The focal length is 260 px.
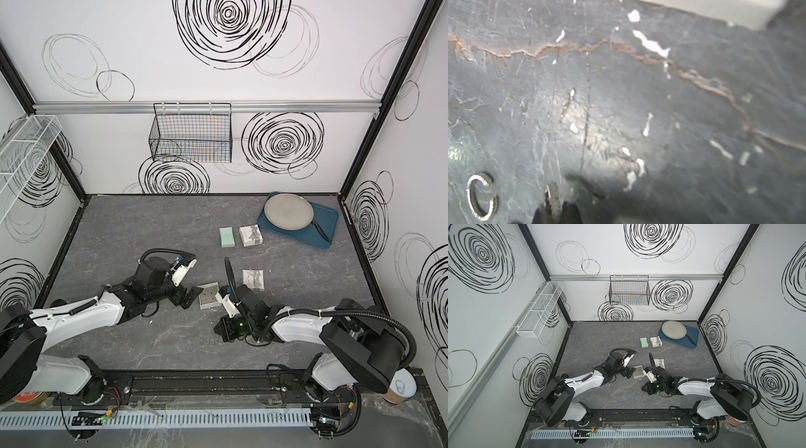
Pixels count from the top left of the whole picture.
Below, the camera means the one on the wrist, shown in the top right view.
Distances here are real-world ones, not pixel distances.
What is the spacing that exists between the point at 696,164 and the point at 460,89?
118mm

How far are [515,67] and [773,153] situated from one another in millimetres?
95

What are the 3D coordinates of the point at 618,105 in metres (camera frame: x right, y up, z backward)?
(-0.004, 0.003, -0.095)

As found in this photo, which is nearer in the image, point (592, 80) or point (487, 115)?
point (592, 80)

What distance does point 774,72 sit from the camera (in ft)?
0.260

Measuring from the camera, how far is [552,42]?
10.1 centimetres

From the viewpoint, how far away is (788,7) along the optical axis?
3.01 inches

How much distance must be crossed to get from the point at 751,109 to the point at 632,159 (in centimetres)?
3.8

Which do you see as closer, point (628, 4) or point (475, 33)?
point (628, 4)

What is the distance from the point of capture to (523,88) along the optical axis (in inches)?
4.31

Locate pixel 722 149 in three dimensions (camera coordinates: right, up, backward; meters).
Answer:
(0.026, -0.009, -0.086)

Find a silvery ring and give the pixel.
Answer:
(551, 197)

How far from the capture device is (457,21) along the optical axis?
0.398 ft

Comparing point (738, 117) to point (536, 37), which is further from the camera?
point (536, 37)

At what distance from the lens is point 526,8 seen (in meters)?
0.104

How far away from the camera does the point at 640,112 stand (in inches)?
3.65

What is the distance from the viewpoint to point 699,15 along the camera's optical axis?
3.25 inches
